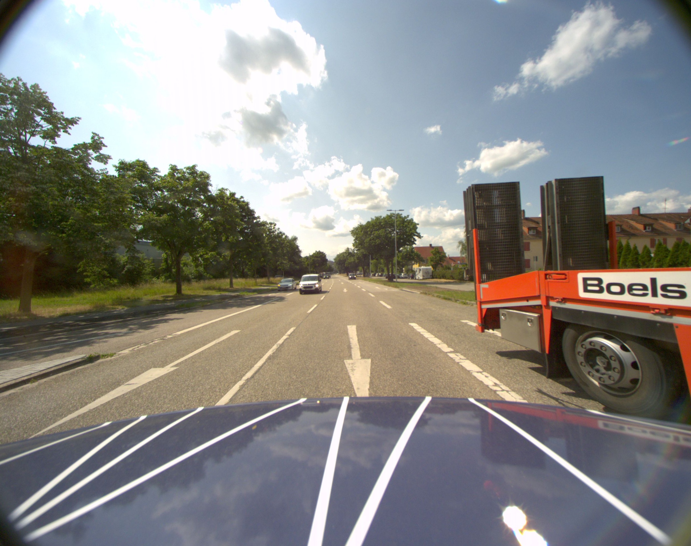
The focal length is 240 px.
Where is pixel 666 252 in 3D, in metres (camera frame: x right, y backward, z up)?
(22.45, -17.02, 1.63)

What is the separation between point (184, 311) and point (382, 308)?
1061 centimetres

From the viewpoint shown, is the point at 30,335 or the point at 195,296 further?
the point at 195,296

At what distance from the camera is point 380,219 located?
41184 millimetres

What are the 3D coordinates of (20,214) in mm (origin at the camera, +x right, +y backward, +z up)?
(-12378, -9191, 2308)

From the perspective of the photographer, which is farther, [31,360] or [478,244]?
[31,360]

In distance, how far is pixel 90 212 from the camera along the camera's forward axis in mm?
13824

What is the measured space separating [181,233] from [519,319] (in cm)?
2350

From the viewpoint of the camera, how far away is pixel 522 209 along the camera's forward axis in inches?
174

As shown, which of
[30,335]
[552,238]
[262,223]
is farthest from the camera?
[262,223]

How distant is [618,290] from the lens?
4.33 metres

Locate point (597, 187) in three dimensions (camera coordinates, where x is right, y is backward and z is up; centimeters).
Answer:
(456, -443, 161)

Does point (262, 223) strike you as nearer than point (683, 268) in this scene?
No

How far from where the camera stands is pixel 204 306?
48.8 feet

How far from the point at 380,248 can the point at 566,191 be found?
3321 cm

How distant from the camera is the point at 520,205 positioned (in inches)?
174

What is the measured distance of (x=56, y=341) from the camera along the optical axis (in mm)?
7507

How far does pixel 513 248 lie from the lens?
14.7 ft

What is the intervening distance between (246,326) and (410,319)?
19.1ft

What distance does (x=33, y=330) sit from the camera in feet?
28.4

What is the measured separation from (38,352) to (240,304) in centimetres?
980

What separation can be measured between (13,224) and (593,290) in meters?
18.5

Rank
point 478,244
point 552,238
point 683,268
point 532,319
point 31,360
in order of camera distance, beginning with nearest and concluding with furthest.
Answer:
point 532,319, point 478,244, point 552,238, point 31,360, point 683,268
